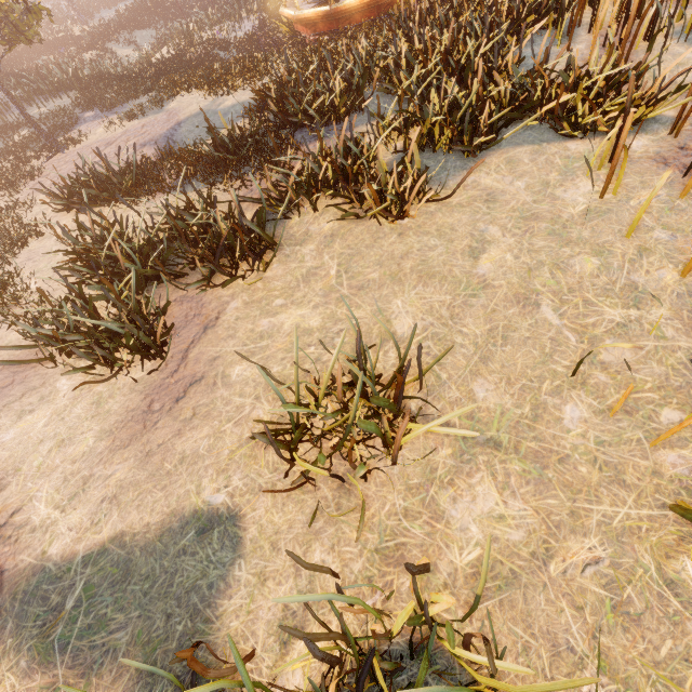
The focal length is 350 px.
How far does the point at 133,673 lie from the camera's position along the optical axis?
293 cm

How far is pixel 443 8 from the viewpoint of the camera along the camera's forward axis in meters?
9.46

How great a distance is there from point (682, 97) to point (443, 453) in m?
7.48

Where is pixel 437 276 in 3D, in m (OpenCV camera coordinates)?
(1.34, -1.03, 5.09)

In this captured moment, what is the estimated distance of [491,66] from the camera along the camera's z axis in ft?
23.7

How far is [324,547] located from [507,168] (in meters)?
6.47

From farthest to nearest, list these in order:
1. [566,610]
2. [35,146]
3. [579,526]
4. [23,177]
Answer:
[35,146], [23,177], [579,526], [566,610]

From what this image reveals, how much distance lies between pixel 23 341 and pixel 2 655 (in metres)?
5.19

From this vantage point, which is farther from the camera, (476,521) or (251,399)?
(251,399)

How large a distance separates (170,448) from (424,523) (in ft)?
10.3

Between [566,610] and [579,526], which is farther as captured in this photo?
[579,526]

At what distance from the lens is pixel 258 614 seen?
3.04 meters

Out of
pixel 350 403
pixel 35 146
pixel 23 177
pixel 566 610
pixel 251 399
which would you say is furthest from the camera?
pixel 35 146

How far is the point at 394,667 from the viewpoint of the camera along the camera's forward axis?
2.44 meters

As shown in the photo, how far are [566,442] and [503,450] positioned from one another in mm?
597

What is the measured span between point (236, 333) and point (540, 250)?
15.2 feet

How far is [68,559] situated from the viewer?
3621mm

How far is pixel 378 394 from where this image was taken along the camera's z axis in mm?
3893

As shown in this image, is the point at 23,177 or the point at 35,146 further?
the point at 35,146

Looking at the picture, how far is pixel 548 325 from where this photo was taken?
4211 mm

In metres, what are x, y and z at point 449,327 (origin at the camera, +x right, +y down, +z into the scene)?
(1.36, -0.25, 4.55)

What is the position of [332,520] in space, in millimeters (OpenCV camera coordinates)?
(-134, 1730, 3428)

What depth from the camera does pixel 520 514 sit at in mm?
3146
